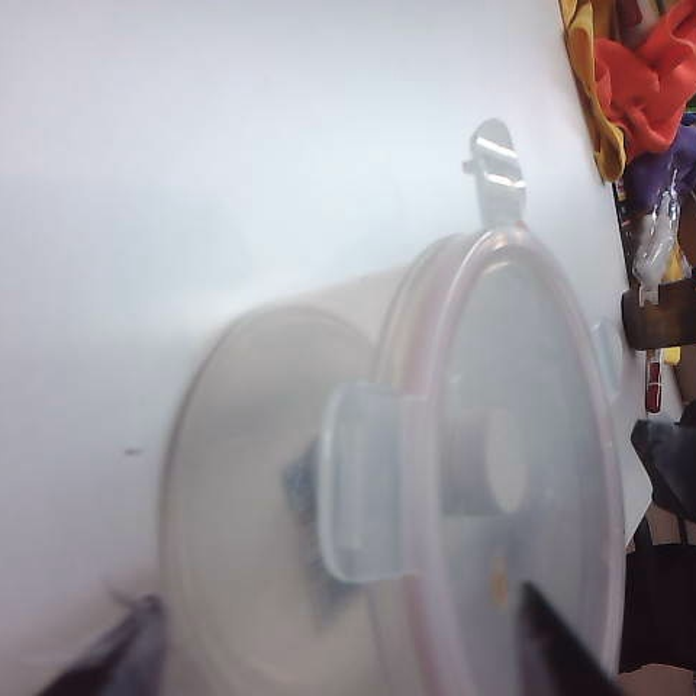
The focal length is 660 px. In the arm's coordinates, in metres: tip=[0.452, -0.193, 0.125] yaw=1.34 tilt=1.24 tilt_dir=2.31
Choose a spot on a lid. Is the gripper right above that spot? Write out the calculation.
Lid: pixel (470, 477)
Spot straight below the gripper: (5, 605)
Gap right in the image ≈ 0.091 m
Gap up in the image ≈ 0.038 m
Image right, in the arm's axes = (cos(yaw), sin(yaw)) = (cos(1.34), sin(1.34)) = (0.229, 0.973)
Image up, in the arm's axes = (-sin(yaw), cos(yaw)) = (-0.973, 0.229)
Move = gap right × image right + gap up × image up = 0.091 × (0.229, 0.973) + 0.038 × (-0.973, 0.229) = (-0.016, 0.097) m
Goal = tip + move = (0.452, -0.193) + (-0.016, 0.097) = (0.436, -0.096) m
Distance to move = √((-0.016)² + 0.097²) = 0.098 m
Lined up (within 0.02 m)? 0.098 ≥ 0.02, so no
